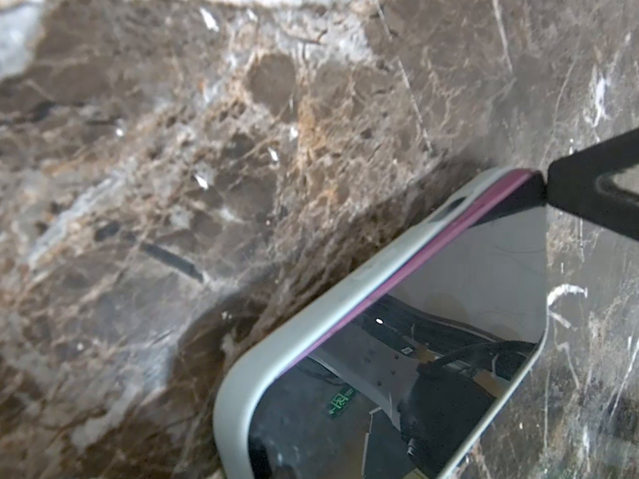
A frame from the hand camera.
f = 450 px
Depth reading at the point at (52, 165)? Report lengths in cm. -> 7.4
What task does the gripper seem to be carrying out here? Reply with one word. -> Grasping
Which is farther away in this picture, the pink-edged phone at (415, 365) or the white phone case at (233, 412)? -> pink-edged phone
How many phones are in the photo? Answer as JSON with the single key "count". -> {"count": 1}
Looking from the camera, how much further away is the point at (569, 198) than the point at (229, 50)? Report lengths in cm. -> 7.9
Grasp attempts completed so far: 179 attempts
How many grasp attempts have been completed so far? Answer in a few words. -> 179 attempts
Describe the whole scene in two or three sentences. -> A phone-like object with a glossy dark face, a pale rim and a pinkish-purple strip along one edge rests on a brown marbled stone surface with white and orange veins. A black gripper tip reaches in from the right and meets its upper corner. The shiny face reflects dark equipment and some small green glowing characters.
